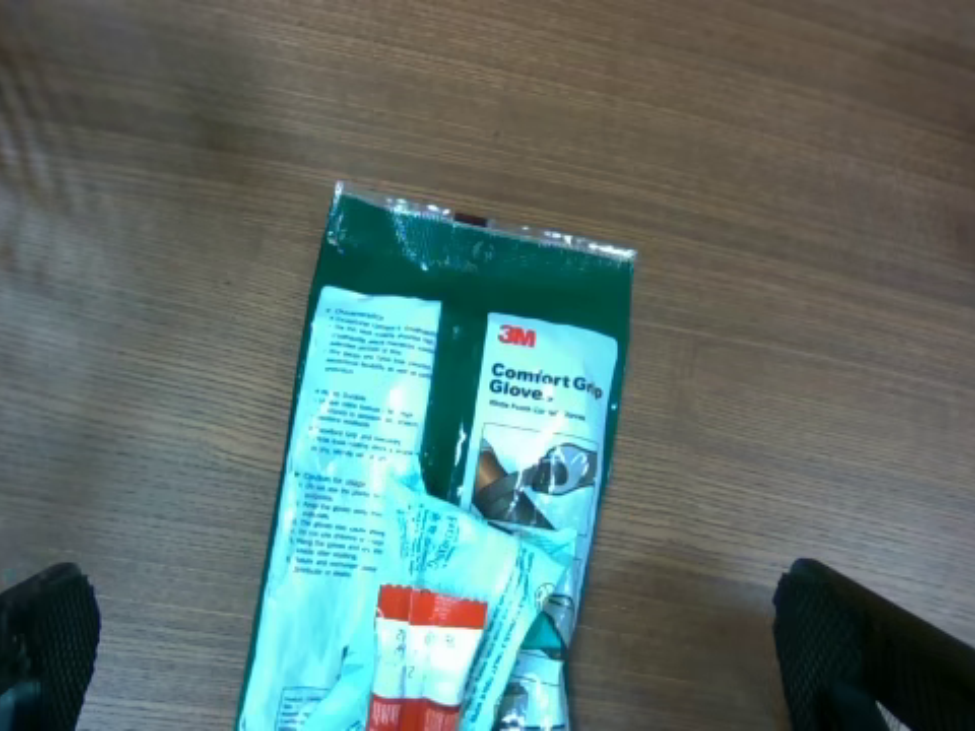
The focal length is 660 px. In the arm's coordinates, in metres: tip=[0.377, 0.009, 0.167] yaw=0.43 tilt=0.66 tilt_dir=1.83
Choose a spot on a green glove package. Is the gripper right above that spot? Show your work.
Green glove package: at (460, 382)
Where the gripper would land: (389, 539)
Error right in the image: about 0.029 m
Error up in the image: about 0.060 m
Image right, in the arm's axes = (cos(yaw), sin(yaw)) = (cos(0.43), sin(0.43)) = (0.909, 0.417)
Image up, in the arm's axes = (-sin(yaw), cos(yaw)) = (-0.417, 0.909)
Move = error right * image right + error up * image up = 0.029 * (0.909, 0.417) + 0.060 * (-0.417, 0.909) = (0.001, 0.067) m
New position = tip + move = (0.377, 0.009) + (0.001, 0.067) = (0.378, 0.076) m
Distance to move = sqrt(0.001^2 + 0.067^2) = 0.067 m
Lined up (within 0.02 m)? 0.067 >= 0.02, so no
